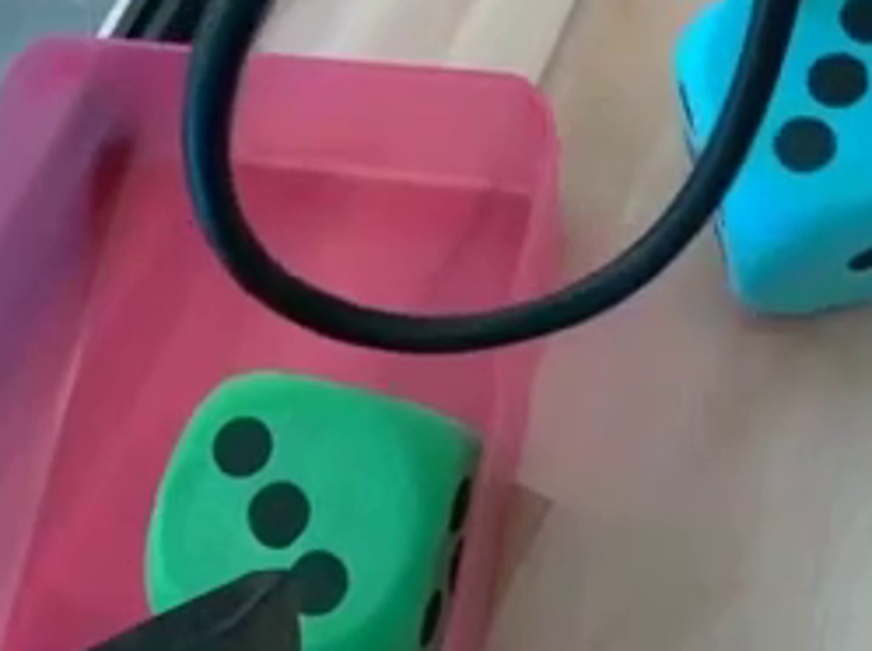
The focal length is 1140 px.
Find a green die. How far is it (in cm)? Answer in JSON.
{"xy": [316, 474], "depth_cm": 30.3}
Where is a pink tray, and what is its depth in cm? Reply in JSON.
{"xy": [89, 327], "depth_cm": 41.4}
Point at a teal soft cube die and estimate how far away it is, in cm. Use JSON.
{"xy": [845, 225], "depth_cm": 31.4}
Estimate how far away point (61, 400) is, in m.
0.408
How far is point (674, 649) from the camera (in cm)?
36.2
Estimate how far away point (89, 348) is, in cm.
41.3
